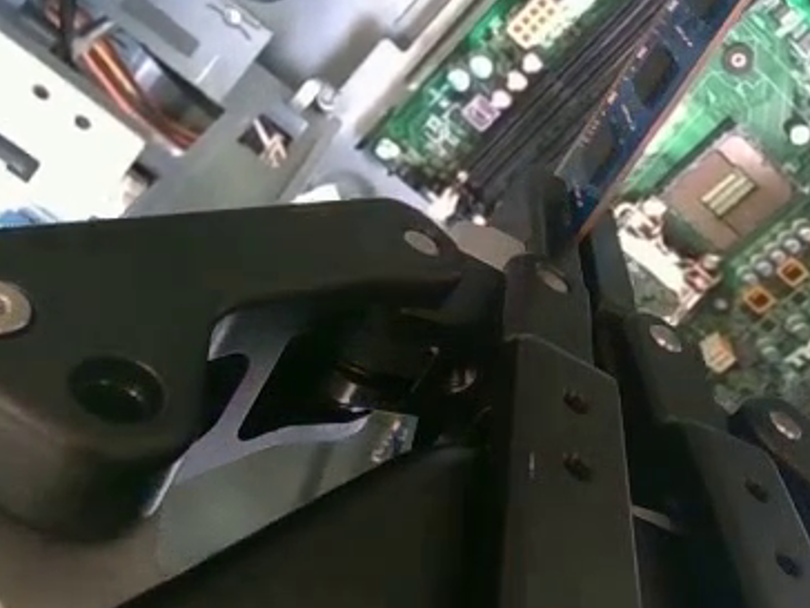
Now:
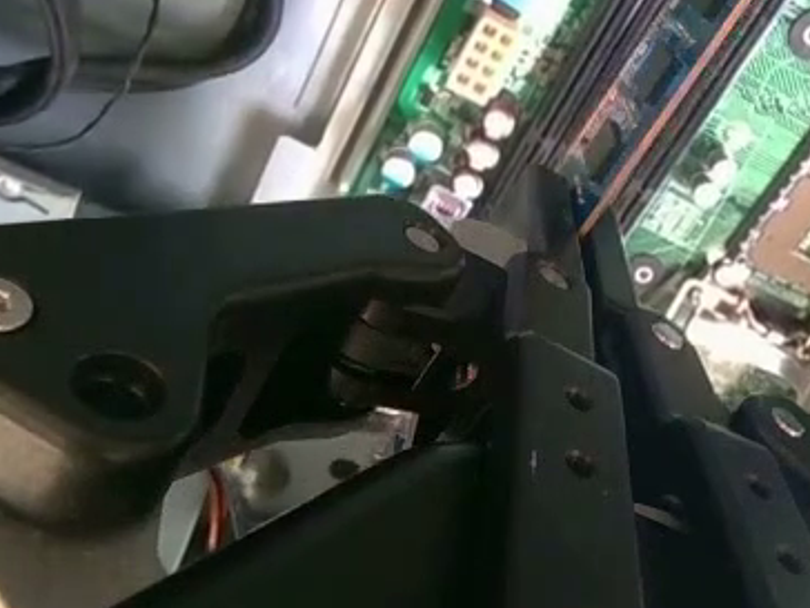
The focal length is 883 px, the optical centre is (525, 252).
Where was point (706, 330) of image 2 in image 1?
[629, 242]
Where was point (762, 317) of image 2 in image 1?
[667, 241]
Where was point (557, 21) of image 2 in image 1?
[584, 8]
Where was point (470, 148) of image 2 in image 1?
[509, 74]
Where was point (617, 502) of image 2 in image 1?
on the gripper
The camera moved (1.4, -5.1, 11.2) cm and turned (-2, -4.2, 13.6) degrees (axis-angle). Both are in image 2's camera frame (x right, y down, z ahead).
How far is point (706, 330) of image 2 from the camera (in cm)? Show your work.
Match in image 1: (629, 242)
Lens distortion: small
Without the rotation = (629, 242) rotated by (2, 4.2, -13.6) degrees = (686, 179)
Disparity in y = 179 − 330 = -151 px
Pixels from centre = 179 − 252 = -73 px
Depth = (focal length × move down − pixels from centre × move ahead) ÷ disparity = (883 × (-5.1) − (-73) × 11.2) ÷ (-151) = (-4503.3 − (-817.6)) ÷ (-151) = -3685.7 ÷ (-151) = 24.4 cm
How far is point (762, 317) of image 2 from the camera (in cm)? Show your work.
Match in image 1: (667, 241)
Lens distortion: small
Without the rotation = (667, 241) rotated by (2, 4.2, -13.6) degrees = (724, 169)
Disparity in y = 169 − 317 = -148 px
Pixels from centre = 169 − 252 = -83 px
Depth = (focal length × move down − pixels from centre × move ahead) ÷ disparity = (883 × (-5.1) − (-83) × 11.2) ÷ (-148) = (-4503.3 − (-929.6)) ÷ (-148) = -3573.7 ÷ (-148) = 24.1 cm
